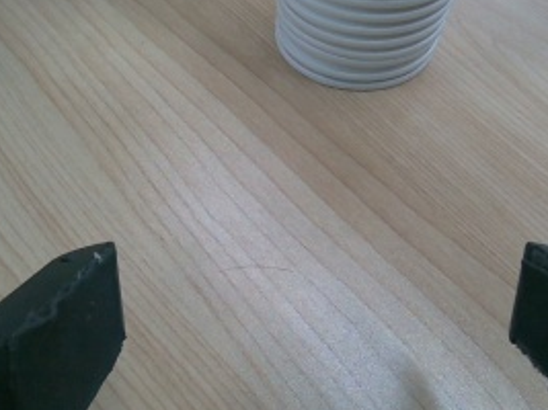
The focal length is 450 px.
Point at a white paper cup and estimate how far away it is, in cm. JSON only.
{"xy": [358, 35], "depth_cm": 16.6}
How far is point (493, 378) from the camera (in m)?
0.13
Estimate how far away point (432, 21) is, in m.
0.17
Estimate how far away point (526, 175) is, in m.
0.17
